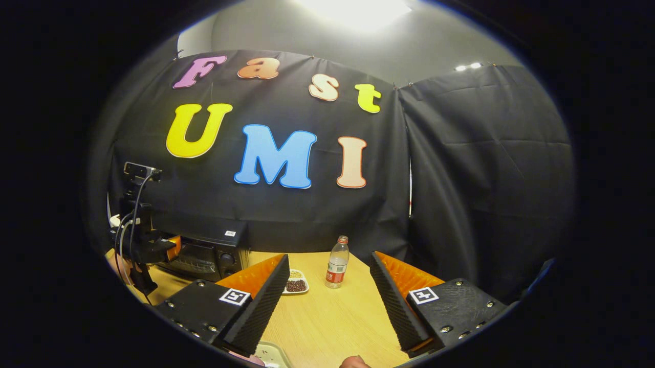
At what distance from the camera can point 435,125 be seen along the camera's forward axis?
0.784 m

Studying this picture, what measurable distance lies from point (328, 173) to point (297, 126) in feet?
0.896

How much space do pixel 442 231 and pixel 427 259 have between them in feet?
0.716

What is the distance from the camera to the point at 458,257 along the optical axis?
0.626m

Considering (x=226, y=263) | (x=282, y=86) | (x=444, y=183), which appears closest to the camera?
(x=226, y=263)

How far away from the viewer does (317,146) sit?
0.687 meters

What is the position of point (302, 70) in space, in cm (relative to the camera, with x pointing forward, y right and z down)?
(64.8, -14.1, -70.7)

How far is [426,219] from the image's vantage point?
0.826 metres

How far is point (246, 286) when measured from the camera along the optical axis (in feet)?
0.252

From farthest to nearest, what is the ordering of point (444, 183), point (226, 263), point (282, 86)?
point (444, 183) → point (282, 86) → point (226, 263)

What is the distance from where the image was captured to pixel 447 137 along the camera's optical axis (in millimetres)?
734

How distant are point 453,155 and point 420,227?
0.519m

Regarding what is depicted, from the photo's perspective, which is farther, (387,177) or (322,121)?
(387,177)

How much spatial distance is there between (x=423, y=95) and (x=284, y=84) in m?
0.901

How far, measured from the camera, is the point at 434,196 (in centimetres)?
80.1

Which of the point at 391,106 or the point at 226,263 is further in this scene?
the point at 391,106

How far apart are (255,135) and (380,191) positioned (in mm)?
687

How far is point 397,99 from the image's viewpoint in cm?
95.3

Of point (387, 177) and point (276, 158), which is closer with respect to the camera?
point (276, 158)

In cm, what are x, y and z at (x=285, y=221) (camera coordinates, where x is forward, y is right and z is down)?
(64.5, -18.1, 15.7)

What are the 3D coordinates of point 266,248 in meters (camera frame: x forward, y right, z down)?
(0.621, -0.267, 0.294)

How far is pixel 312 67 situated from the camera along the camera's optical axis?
0.675 meters

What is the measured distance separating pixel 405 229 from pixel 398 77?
1.342 metres
